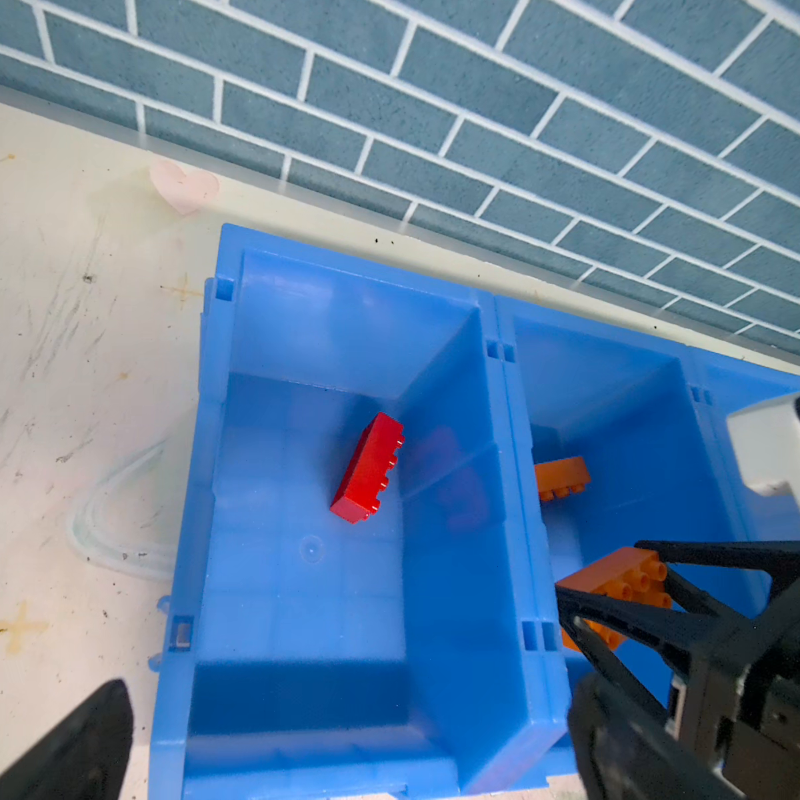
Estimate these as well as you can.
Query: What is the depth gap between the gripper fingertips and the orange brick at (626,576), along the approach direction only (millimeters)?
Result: About 104 millimeters along the axis.
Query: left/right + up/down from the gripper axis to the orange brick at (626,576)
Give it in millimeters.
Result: It's 136 millimeters right and 73 millimeters down in the gripper's frame.
